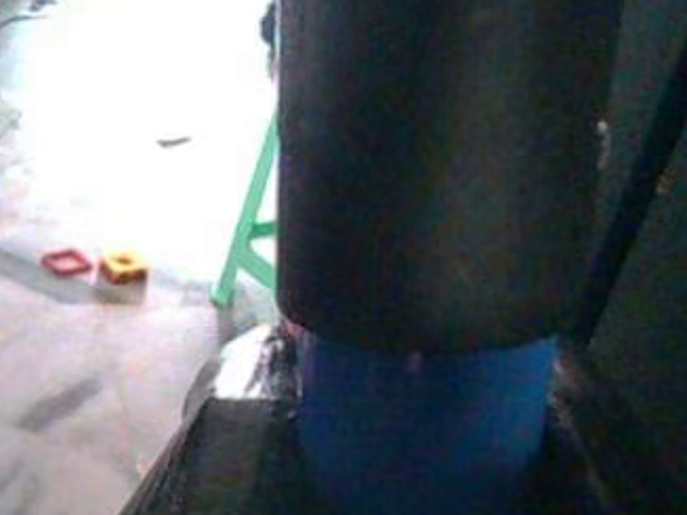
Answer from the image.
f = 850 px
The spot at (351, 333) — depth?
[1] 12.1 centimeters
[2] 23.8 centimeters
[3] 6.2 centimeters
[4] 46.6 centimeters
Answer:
3
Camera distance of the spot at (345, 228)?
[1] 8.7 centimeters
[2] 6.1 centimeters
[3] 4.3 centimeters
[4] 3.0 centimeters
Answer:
2
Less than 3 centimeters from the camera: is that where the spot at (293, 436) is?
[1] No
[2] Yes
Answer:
1
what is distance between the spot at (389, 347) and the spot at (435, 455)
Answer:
1.0 centimeters
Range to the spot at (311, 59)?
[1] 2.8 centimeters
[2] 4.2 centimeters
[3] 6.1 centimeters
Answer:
3
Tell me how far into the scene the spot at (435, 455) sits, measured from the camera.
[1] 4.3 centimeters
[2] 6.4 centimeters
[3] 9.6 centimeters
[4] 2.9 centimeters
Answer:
2
